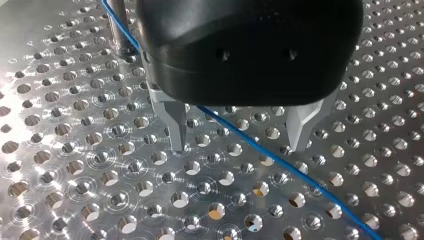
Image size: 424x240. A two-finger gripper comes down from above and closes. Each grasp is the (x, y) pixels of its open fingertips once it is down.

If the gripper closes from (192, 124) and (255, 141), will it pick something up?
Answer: No

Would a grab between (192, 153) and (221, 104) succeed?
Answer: Yes

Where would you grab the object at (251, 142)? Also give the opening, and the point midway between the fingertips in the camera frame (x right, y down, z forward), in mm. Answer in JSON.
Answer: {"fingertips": [[225, 167], [253, 113]], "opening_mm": 44, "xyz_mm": [15, 6, 182]}

